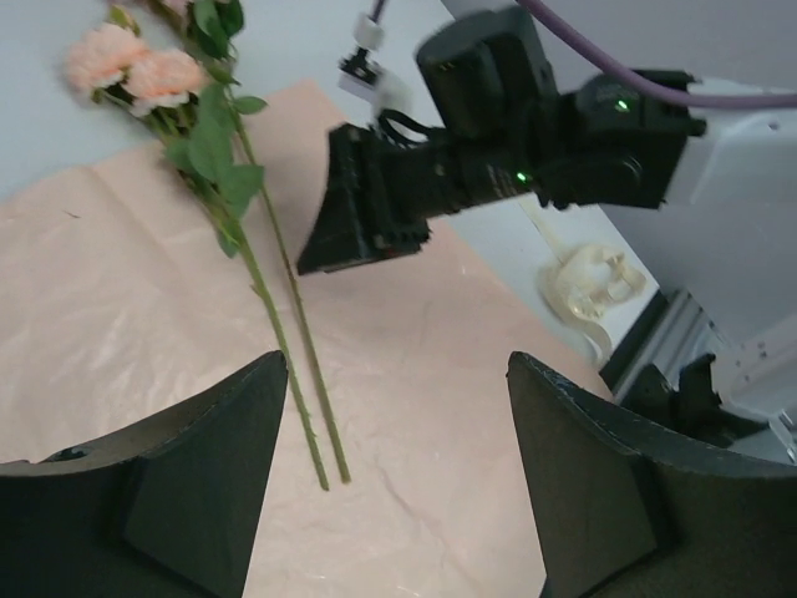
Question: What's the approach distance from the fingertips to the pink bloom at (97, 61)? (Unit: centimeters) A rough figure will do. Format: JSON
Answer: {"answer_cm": 33}

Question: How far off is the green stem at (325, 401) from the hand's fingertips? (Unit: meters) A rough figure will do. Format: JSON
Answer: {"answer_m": 0.30}

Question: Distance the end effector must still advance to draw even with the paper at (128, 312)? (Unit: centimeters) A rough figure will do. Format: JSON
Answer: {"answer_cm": 16}

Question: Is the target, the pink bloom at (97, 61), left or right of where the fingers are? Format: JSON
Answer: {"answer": "left"}

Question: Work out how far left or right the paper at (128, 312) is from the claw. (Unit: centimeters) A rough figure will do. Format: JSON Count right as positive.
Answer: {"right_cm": -21}

